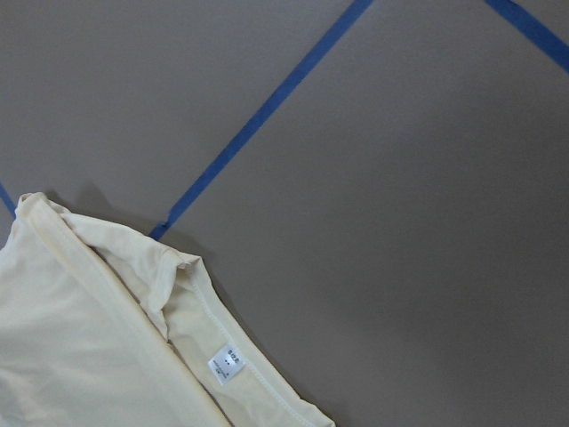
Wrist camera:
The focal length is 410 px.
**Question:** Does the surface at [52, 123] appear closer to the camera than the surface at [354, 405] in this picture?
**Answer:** no

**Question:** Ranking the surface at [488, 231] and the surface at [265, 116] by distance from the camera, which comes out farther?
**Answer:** the surface at [265, 116]

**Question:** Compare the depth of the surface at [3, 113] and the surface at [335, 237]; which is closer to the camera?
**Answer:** the surface at [335, 237]

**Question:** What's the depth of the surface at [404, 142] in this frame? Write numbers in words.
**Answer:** twenty-six centimetres

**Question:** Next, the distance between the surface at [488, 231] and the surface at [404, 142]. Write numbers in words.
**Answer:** seven centimetres

